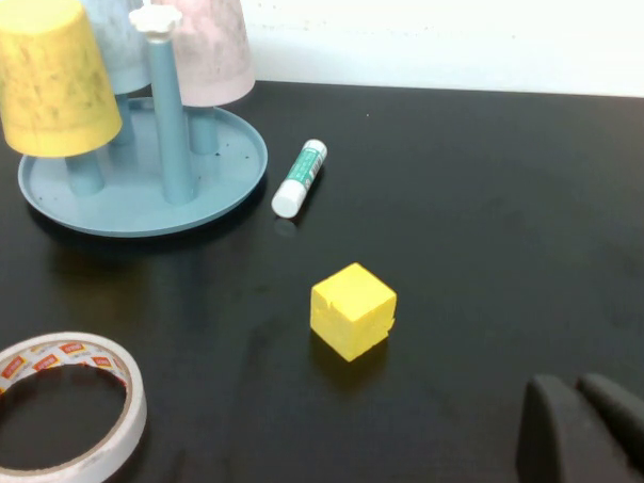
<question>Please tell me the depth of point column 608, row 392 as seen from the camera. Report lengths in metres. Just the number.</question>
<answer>0.106</answer>
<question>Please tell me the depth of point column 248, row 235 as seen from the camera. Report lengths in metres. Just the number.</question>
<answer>0.492</answer>
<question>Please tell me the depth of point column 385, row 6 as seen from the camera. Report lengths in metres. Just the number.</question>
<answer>0.676</answer>
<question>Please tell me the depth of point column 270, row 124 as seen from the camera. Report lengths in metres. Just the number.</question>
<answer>0.625</answer>
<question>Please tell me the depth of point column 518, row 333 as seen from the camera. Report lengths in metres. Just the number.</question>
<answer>0.431</answer>
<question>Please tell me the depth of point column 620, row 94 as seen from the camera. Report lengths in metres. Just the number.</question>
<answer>0.732</answer>
